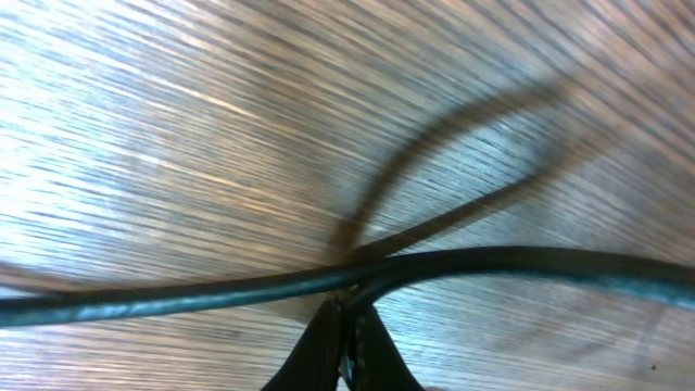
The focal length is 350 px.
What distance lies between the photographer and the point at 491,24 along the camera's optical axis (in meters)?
0.068

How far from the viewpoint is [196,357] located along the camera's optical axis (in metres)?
0.094

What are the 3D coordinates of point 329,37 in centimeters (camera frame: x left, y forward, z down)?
(0.3, 6.3, -2.9)

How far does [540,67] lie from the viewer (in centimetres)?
7.5

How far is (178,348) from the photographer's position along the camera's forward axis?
0.091 metres

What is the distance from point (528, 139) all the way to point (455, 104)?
23 millimetres

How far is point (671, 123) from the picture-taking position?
0.091 m

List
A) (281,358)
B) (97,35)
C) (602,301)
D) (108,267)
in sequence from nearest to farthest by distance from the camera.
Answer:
(97,35) → (108,267) → (281,358) → (602,301)

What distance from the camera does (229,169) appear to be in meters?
0.071

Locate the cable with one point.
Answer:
(218,291)

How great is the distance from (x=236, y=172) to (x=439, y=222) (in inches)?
1.99

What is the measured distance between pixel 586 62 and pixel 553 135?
0.66 inches

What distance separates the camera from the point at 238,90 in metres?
0.064

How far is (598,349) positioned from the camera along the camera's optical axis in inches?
5.54

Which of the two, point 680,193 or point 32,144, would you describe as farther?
point 680,193

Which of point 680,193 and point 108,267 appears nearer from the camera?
point 108,267

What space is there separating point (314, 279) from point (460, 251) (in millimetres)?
40

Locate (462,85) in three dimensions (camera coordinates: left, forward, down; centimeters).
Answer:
(-2.4, 7.3, -2.3)
